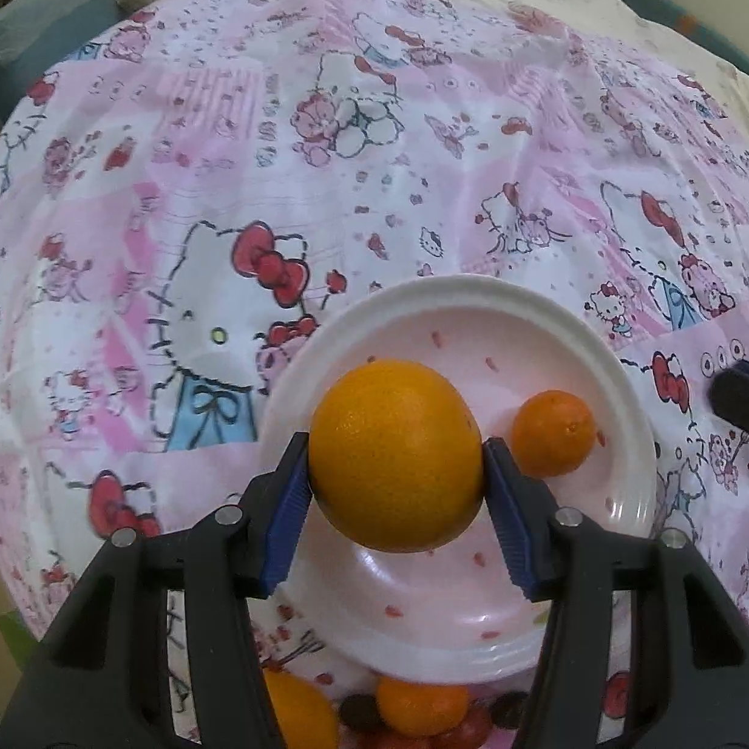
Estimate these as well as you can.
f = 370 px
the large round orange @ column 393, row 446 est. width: 4.9 cm
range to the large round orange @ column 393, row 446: 9.4 cm
